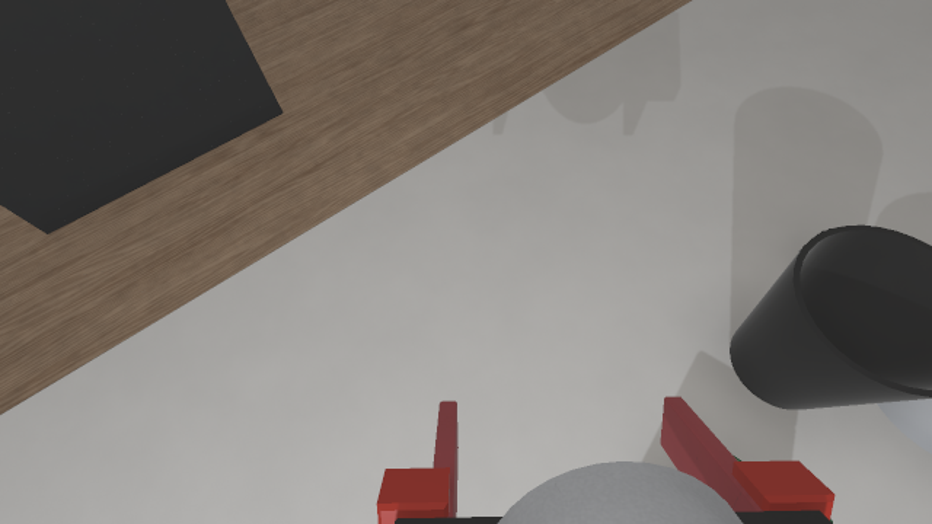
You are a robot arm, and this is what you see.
- finger alignment to the point at (562, 127): 53 mm right, 107 mm up.
- TCP delta to the point at (900, 492): 207 mm right, 95 mm down, 79 mm forward.
- end effector advance needed to reach the cup: 110 mm.
- gripper move toward the point at (53, 502): 272 mm left, 113 mm down, 92 mm forward.
- the cup left or right of hand: Right.
